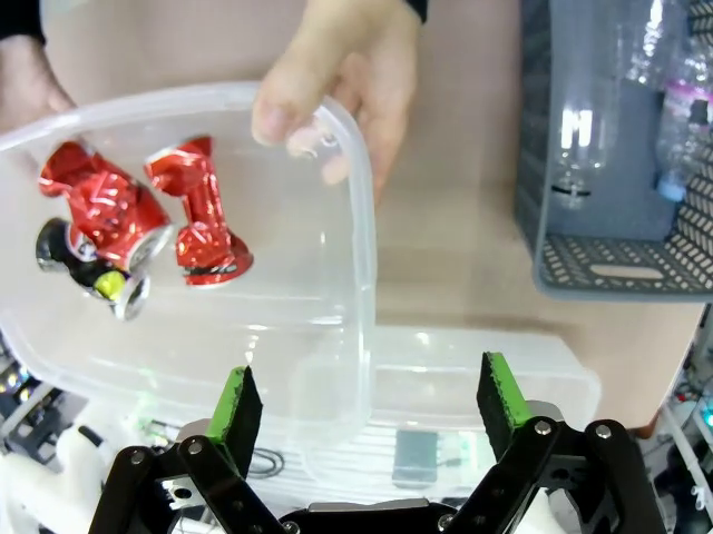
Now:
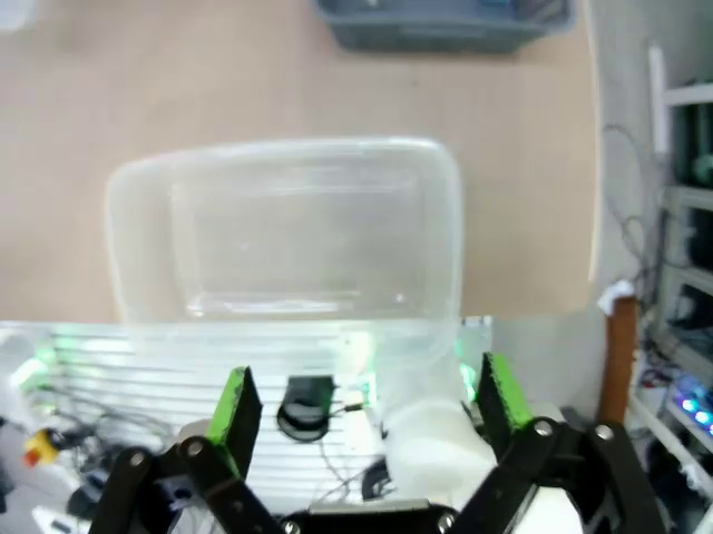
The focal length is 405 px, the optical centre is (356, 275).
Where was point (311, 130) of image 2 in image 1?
[476, 301]
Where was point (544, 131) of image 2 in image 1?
[664, 308]
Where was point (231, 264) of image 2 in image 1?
[383, 392]
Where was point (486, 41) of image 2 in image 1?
[650, 250]
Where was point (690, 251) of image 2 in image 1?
out of view
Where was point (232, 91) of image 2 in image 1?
[401, 254]
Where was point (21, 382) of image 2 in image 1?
[133, 421]
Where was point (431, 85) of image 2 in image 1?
hidden
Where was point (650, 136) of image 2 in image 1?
out of view
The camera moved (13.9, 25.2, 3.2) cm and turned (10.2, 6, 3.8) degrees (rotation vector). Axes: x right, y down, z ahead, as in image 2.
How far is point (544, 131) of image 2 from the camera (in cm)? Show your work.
In image 1: (664, 308)
Lens distortion: too large to triangulate
Estimated depth ≈ 40.0 cm
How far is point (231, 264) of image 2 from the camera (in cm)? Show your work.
In image 1: (383, 392)
Lens distortion: small
With the camera's turn undone = (383, 392) rotated by (-10.2, -6, -3.8) degrees = (352, 474)
Parallax in y = 474 - 264 = 210 px
Pixels from centre = 474 - 275 = 199 px
Depth = (focal length * move down - pixels from centre * move ahead) / parallax = (405 * 25.2 - 199 * 3.2) / 210 = (10206 - 636.8) / 210 = 9569.2 / 210 = 45.6 cm
